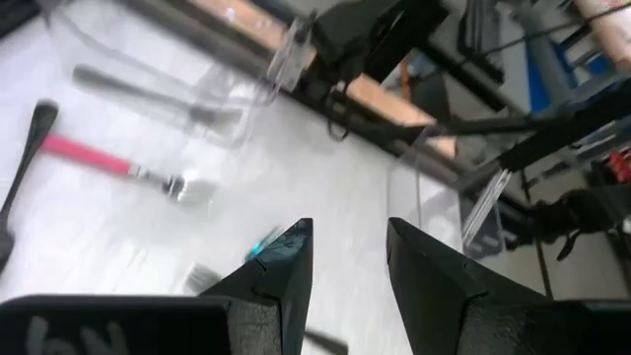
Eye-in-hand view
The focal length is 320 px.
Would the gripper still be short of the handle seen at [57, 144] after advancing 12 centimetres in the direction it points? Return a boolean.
true

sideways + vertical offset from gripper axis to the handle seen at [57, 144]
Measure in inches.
11.3 to the left, 0.9 down

